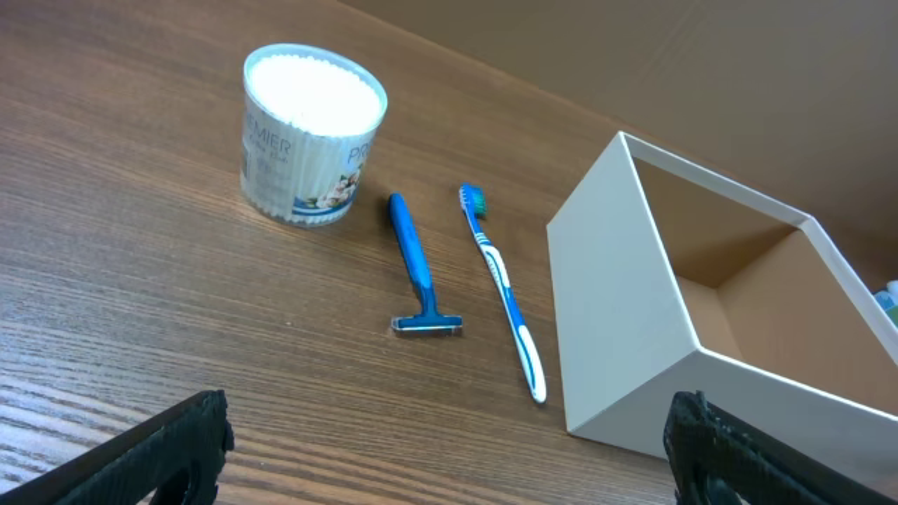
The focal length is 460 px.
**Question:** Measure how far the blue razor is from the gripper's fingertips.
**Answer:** 197 mm

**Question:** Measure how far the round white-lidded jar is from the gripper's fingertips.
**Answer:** 186 mm

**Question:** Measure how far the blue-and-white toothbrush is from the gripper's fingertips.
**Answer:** 221 mm

